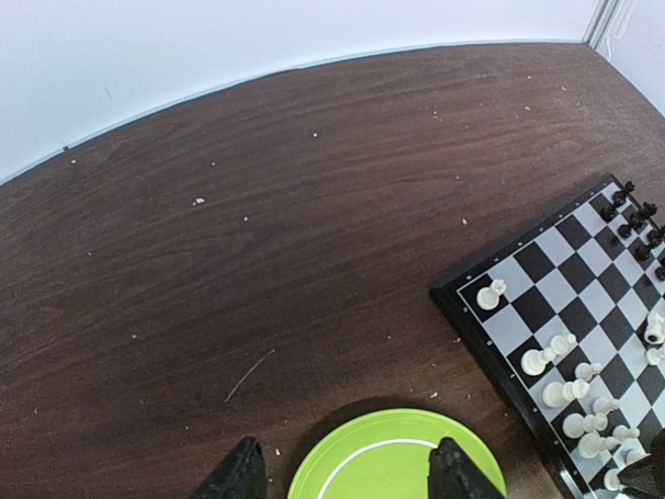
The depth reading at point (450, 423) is 22 centimeters.
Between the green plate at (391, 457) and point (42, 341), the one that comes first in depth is the green plate at (391, 457).
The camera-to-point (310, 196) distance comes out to 34 centimeters.
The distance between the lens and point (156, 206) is 34 centimeters.
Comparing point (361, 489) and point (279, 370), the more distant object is point (279, 370).
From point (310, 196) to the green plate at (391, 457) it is 23 centimeters.
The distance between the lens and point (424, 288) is 29 centimeters.
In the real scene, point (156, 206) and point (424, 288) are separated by 27 centimeters, point to point.
